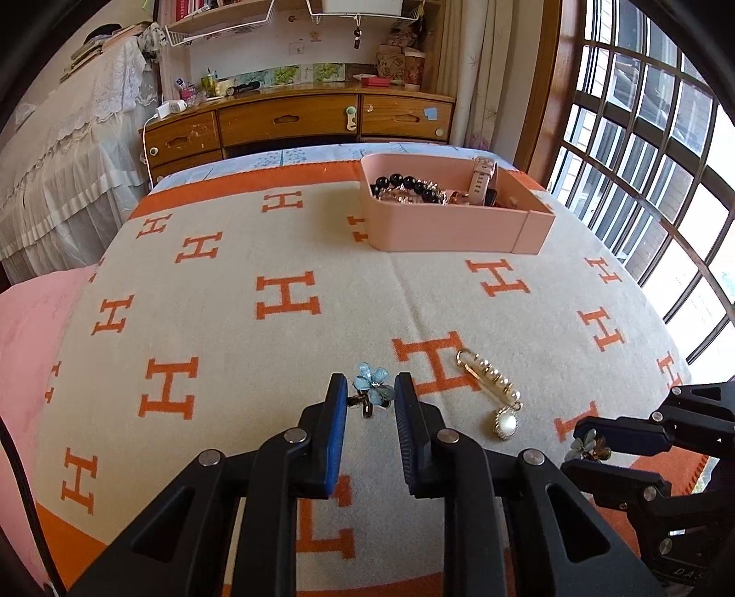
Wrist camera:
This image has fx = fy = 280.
What distance is the point at (306, 329) from the camera at, in cm?
About 18.0 cm
Depth of the point at (357, 148) from the viewer, in cm?
About 42.5 cm
Between the point at (178, 195) and the point at (581, 398), which is further from where the shot was taken?
The point at (178, 195)
What distance is the point at (270, 447) from the camera at, in cm?
About 7.3 cm
Range to the point at (366, 336), in cm?
About 17.8 cm
